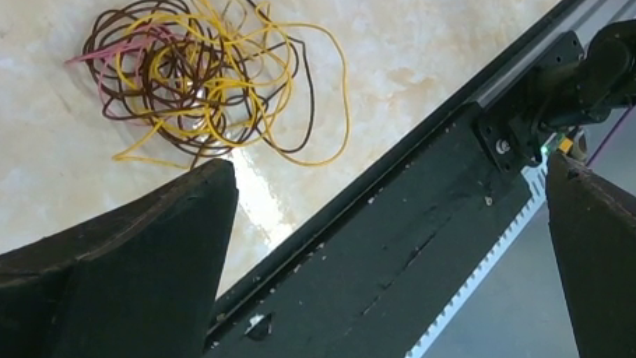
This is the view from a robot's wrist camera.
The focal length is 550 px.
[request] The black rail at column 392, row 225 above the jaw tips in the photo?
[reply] No.
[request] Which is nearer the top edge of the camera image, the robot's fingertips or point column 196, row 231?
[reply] The robot's fingertips are closer to the top edge than point column 196, row 231.
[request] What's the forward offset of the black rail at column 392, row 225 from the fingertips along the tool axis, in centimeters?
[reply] Looks like 12.0 centimeters.
